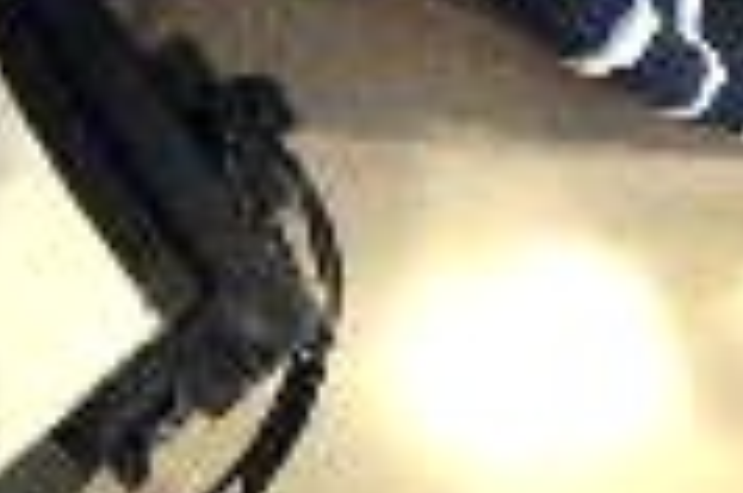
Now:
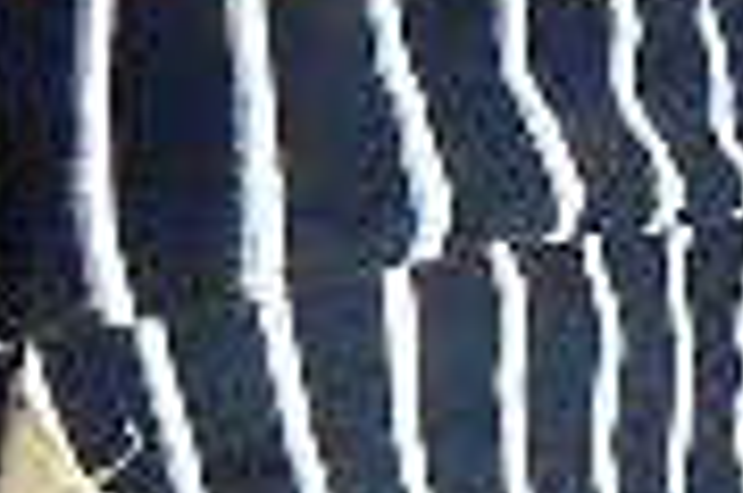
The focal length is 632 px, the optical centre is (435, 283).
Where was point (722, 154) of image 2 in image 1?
out of view
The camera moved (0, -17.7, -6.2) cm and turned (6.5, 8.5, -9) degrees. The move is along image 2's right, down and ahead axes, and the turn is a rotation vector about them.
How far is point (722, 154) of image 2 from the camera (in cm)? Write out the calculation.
In image 1: out of view, so can't triangulate
Depth ~ 14.8 cm
